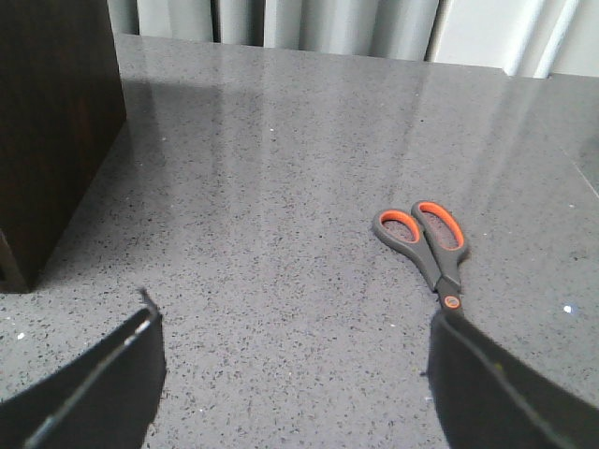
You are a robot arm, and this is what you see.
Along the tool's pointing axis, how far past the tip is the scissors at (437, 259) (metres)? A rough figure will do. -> about 0.24 metres
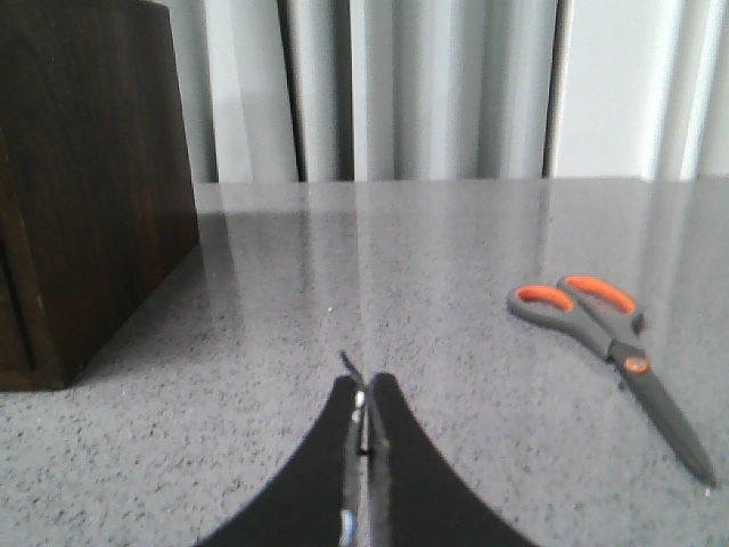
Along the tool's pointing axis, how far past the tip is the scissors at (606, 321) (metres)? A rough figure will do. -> about 0.21 metres
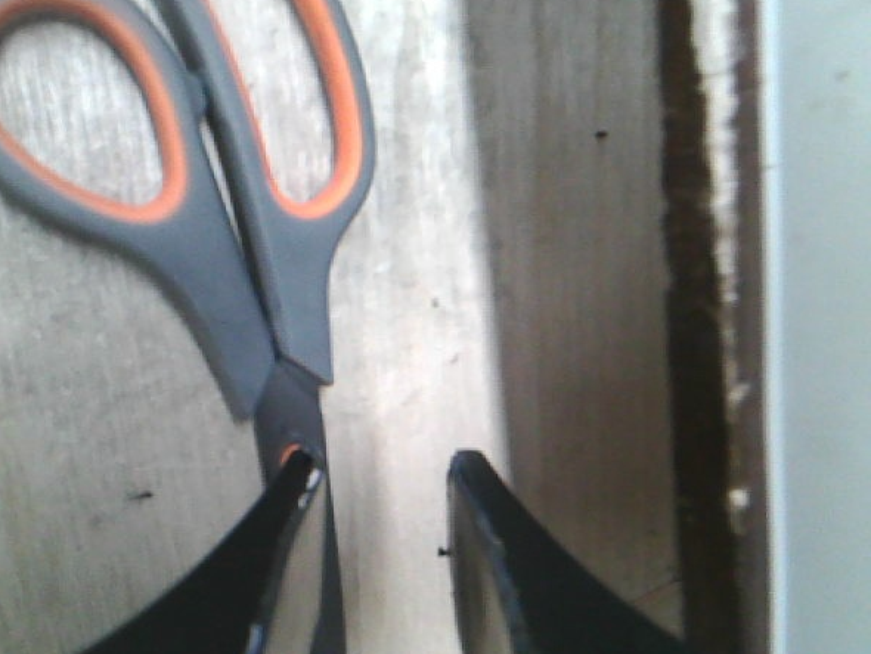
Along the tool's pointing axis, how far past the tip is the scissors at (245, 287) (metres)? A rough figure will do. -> about 0.05 metres
